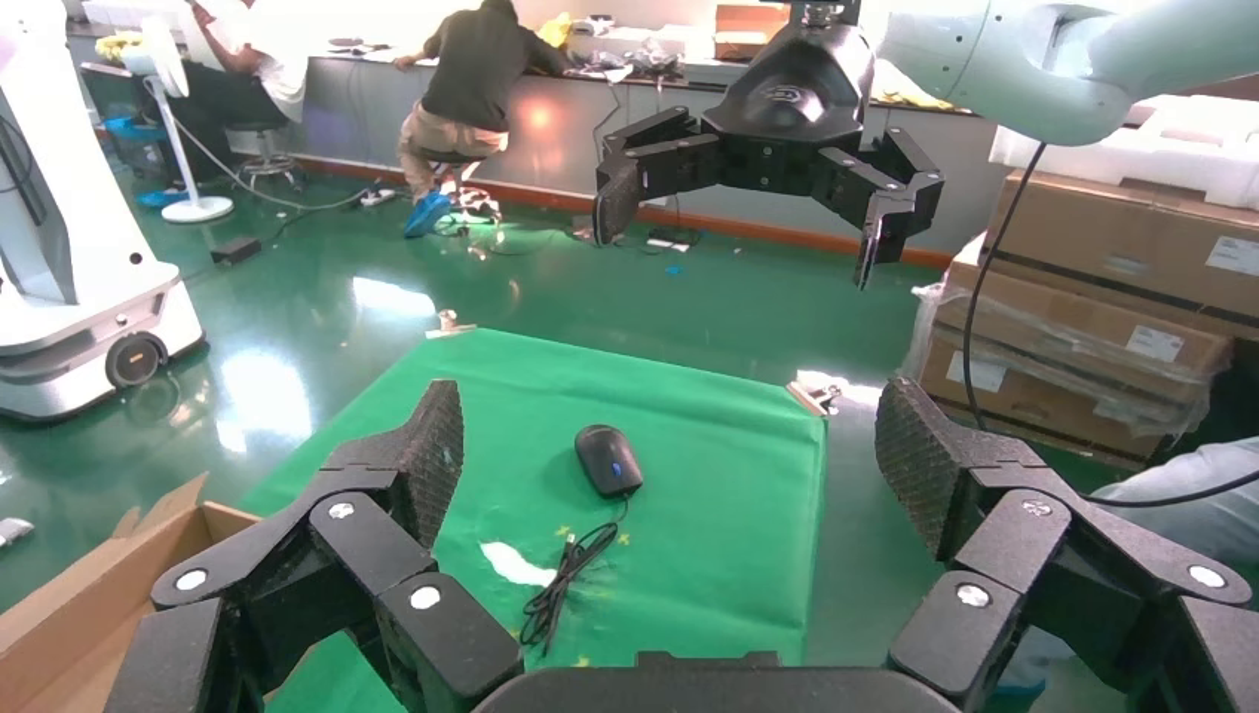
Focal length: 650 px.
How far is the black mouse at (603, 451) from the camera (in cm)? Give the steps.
Physical size ≈ 9.1 cm
Edges: (590, 424), (626, 496)
Size in pixels = √((626 − 590)² + (496 − 424)²) = 80 px
Depth = focal length × physical size / size in pixels = 650 × 9.1 / 80 = 73.9 cm
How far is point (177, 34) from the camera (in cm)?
353.3
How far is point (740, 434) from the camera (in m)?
0.81
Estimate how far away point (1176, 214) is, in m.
1.56
